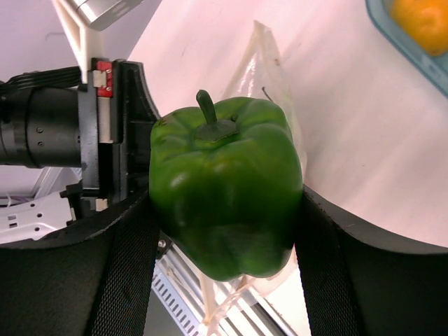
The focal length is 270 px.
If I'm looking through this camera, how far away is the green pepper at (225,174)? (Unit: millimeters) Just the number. 100
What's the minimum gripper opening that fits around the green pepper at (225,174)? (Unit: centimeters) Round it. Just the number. 6
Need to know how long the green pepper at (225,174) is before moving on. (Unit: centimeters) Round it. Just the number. 9
